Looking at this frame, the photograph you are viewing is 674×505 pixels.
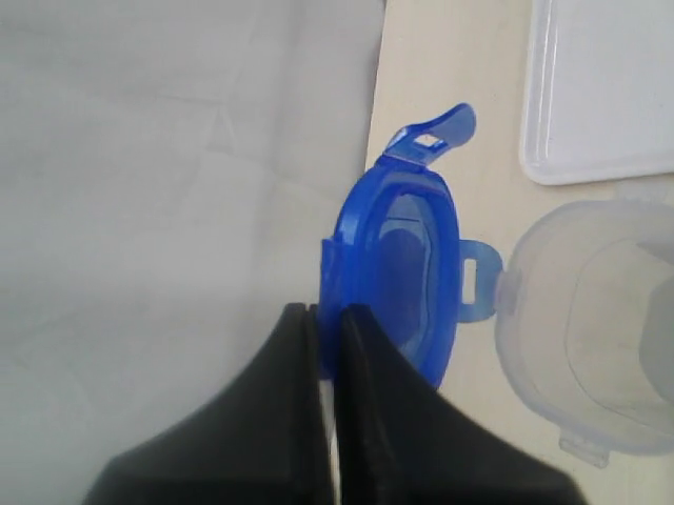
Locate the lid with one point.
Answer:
(405, 279)

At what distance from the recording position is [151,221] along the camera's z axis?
443 mm

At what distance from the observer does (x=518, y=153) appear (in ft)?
1.294

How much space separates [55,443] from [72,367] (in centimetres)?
5.5

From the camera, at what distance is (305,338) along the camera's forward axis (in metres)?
0.104

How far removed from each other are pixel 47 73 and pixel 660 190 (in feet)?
1.452

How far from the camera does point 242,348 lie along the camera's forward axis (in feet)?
1.558

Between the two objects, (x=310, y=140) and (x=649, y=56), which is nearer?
(x=649, y=56)

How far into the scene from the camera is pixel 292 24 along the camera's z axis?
53.4cm

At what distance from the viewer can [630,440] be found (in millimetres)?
299

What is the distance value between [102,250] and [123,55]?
167 mm

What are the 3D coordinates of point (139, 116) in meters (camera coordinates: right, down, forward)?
(-0.167, -0.097, 0.446)

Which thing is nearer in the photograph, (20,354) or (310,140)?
(20,354)

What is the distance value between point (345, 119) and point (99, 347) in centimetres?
32.6

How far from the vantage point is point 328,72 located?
55.3 cm

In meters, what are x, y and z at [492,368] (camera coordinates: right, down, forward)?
(0.117, 0.104, 0.388)

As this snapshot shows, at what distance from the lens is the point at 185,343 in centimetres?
44.8
